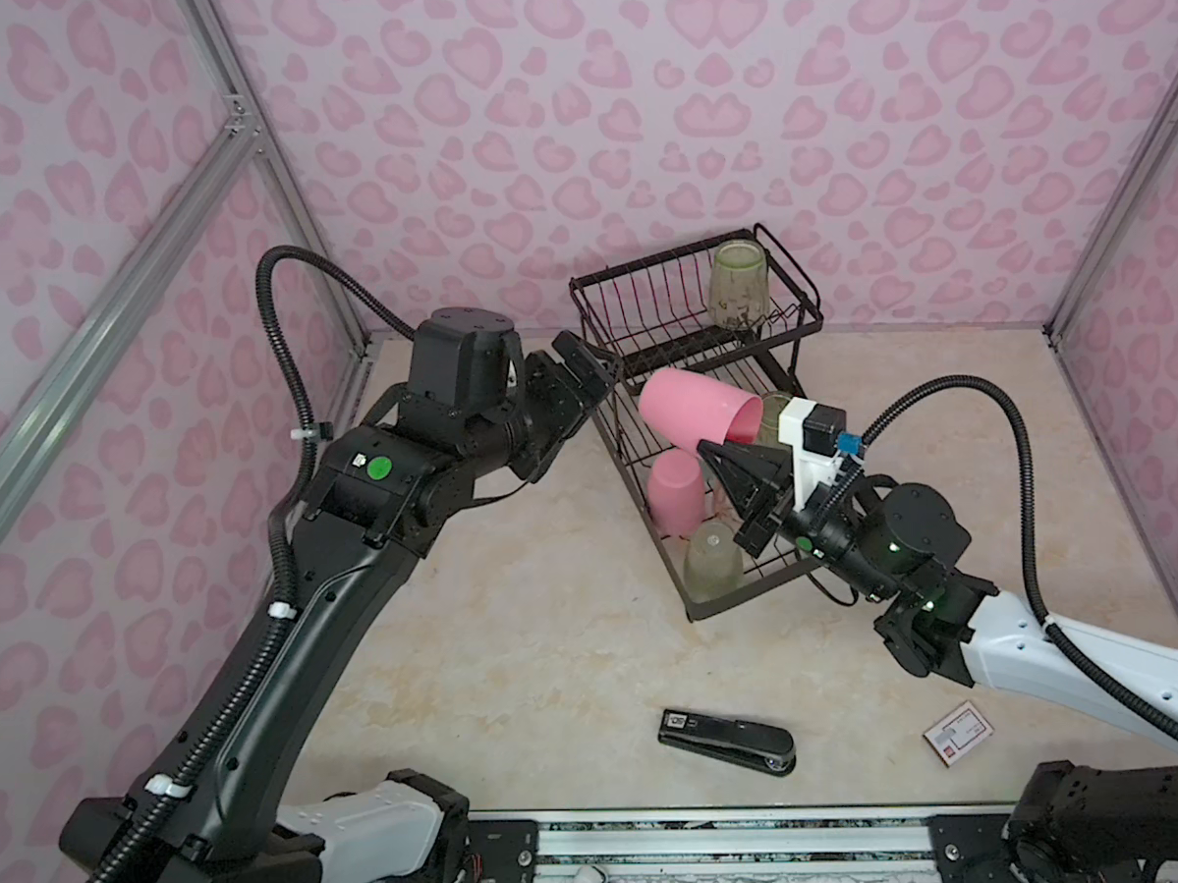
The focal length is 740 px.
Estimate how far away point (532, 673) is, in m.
0.875
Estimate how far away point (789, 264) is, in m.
0.944
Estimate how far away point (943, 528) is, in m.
0.554
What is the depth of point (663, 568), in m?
0.933
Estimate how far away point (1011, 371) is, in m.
1.206
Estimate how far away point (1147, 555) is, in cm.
101.2
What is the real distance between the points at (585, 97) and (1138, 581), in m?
0.957
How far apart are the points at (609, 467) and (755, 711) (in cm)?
37.5
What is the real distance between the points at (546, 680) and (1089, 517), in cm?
75.7
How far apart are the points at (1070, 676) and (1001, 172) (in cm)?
76.9
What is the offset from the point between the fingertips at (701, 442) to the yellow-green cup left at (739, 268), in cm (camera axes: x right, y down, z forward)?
5.7, -20.0, 23.9
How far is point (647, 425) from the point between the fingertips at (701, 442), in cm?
7.5
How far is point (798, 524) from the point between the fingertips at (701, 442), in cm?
11.5
